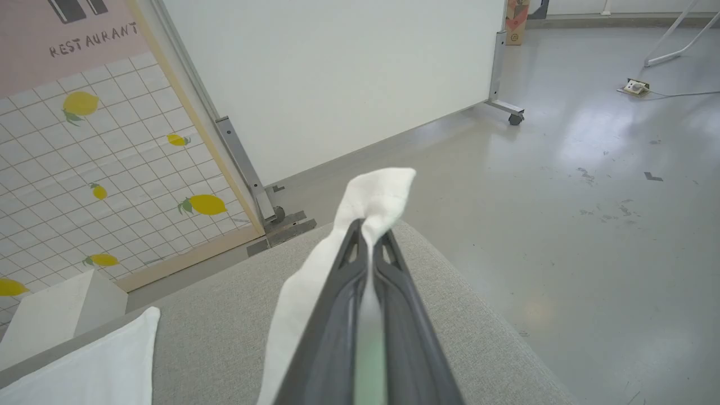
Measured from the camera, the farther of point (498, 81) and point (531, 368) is point (498, 81).
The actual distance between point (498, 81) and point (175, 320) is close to 1.451 m.
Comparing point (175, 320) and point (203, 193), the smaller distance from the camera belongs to point (175, 320).
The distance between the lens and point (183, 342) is 0.343 m.
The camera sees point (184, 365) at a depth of 0.318 m.
